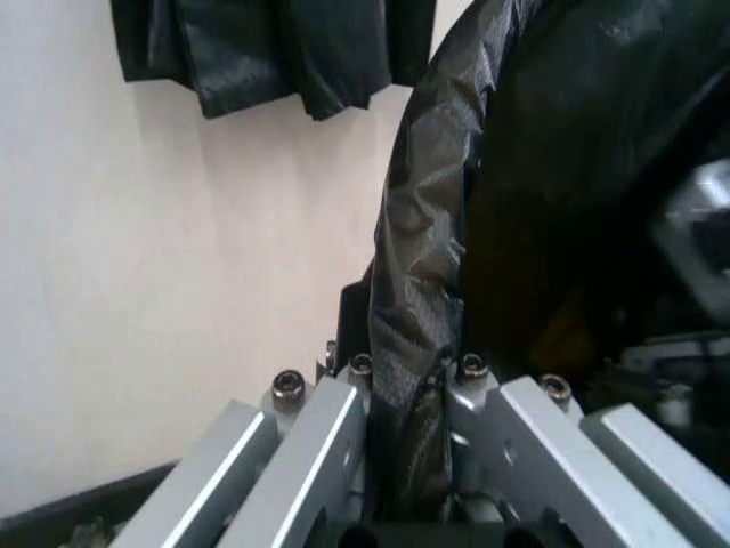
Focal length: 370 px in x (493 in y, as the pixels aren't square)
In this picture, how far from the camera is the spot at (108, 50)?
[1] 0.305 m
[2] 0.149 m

1

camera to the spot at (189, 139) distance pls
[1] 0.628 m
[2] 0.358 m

2

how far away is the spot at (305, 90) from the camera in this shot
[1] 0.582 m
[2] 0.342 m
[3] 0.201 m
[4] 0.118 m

2

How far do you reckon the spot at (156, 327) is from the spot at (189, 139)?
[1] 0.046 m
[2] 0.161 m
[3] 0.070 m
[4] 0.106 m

2

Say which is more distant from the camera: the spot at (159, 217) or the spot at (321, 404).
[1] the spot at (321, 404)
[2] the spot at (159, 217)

2

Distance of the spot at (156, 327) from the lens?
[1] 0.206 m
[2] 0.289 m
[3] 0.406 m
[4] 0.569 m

3

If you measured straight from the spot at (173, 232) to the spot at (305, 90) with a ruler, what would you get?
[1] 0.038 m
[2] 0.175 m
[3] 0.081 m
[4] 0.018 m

2

